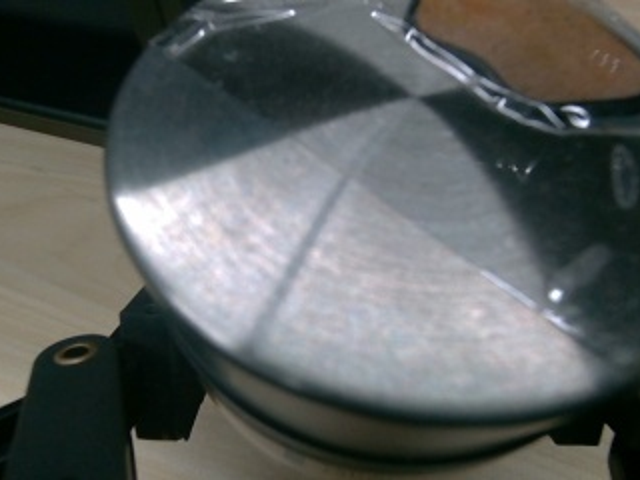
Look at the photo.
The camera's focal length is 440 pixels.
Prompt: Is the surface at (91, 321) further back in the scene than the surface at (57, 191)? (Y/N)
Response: N.

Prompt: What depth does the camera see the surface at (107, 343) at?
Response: 3.0 inches, roughly.

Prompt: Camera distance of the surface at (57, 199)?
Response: Somewhere near 8.9 inches.

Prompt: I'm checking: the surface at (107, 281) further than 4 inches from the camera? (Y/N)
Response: Y.

